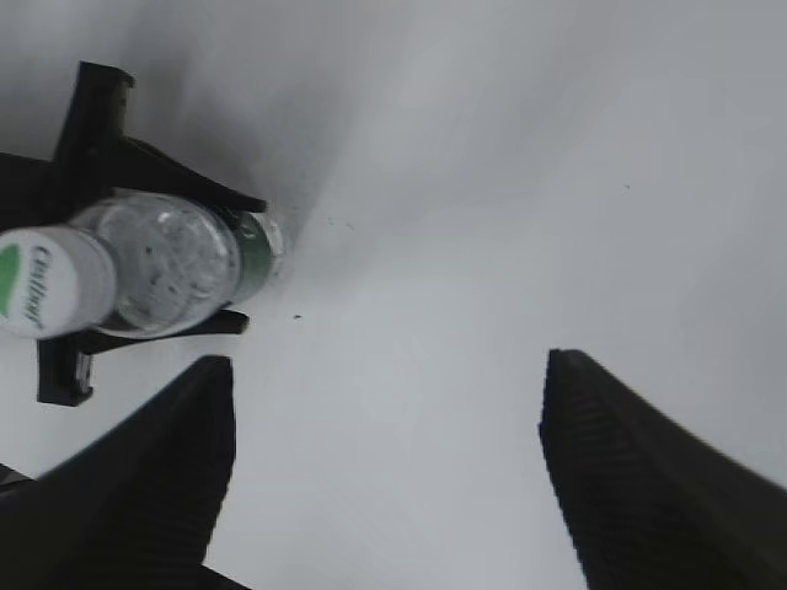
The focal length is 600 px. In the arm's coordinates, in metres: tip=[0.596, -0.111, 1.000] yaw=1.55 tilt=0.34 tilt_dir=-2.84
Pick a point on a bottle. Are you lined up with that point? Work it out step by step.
Bottle: at (172, 264)
Where the gripper would land: (426, 279)
Error right in the picture ≈ -0.089 m
Error up in the picture ≈ 0.018 m
Picture right, in the arm's axes = (cos(yaw), sin(yaw)) = (cos(1.55), sin(1.55)) = (0.021, 1.000)
Picture up, in the arm's axes = (-sin(yaw), cos(yaw)) = (-1.000, 0.021)
Move = error right · picture right + error up · picture up = -0.089 · (0.021, 1.000) + 0.018 · (-1.000, 0.021) = (-0.020, -0.089) m
New position = tip + move = (0.596, -0.111) + (-0.020, -0.089) = (0.576, -0.200) m
Length of the move = √((-0.020)² + (-0.089)²) = 0.091 m
Lined up (within 0.02 m)? 0.091 ≥ 0.02, so no
